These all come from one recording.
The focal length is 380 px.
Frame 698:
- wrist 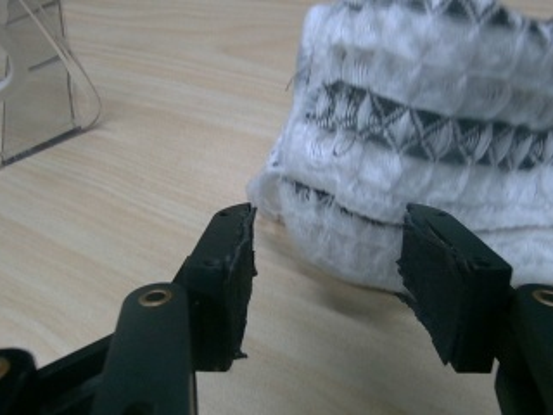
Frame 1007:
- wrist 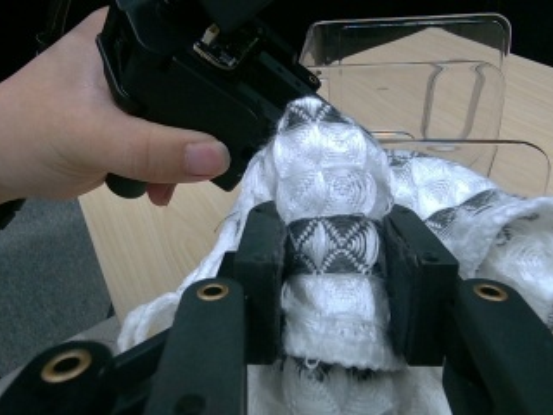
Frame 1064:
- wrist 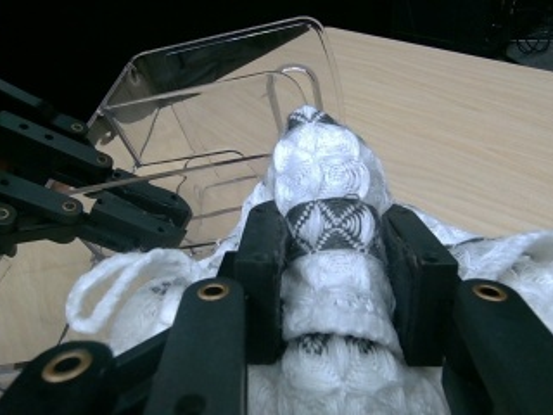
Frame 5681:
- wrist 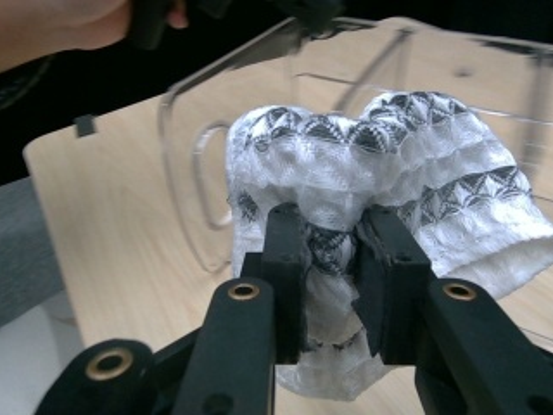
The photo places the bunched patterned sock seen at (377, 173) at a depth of 9.9 centimeters.
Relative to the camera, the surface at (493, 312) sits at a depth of 6.2 centimeters.
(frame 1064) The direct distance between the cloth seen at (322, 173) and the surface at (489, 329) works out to 5.9 centimeters.
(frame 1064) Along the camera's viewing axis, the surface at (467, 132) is 36.7 centimeters out.
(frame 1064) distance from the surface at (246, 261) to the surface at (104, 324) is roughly 6.4 centimeters
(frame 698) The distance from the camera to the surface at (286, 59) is 20.1 centimeters.
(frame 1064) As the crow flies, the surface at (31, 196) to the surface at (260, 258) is 11.9 centimeters.
